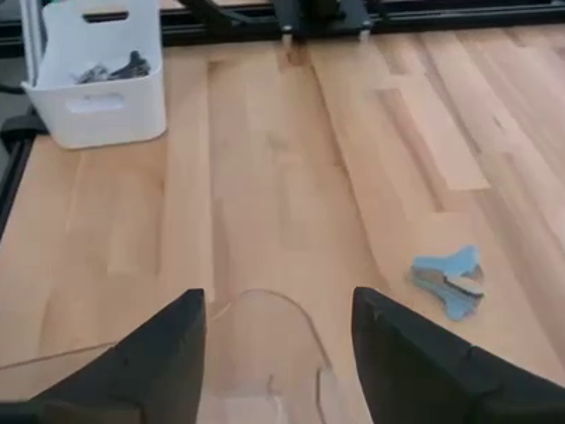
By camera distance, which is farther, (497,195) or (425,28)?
(425,28)

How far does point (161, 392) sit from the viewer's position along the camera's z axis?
62mm

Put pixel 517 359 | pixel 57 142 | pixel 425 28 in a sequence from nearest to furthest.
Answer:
1. pixel 517 359
2. pixel 57 142
3. pixel 425 28

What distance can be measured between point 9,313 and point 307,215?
27.1 centimetres

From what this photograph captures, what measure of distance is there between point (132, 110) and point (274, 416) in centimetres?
32.4

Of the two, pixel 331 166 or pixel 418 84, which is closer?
pixel 331 166

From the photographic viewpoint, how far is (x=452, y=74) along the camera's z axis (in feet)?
1.987

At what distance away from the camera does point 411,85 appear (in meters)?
0.587

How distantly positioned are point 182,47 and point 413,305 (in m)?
0.470

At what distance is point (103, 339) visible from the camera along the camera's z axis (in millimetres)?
340

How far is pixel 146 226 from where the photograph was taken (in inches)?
16.47

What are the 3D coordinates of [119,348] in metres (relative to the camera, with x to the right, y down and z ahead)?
(-0.026, 0.022, 0.070)

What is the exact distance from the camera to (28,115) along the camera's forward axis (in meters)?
0.511

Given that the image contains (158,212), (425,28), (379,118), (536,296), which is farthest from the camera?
(425,28)

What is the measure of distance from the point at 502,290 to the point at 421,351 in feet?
1.164

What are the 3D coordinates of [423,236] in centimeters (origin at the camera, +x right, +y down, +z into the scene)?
(12.5, 2.3, 42.4)

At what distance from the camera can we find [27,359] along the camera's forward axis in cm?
32.5

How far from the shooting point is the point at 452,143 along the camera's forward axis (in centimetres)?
51.3

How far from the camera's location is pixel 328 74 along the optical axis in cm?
59.7

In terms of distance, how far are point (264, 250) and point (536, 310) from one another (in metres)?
0.222

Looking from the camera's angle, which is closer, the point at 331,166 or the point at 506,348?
the point at 506,348

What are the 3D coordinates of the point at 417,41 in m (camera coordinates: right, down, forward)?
(0.183, -0.234, 0.659)

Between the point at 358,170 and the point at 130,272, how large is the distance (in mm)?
246
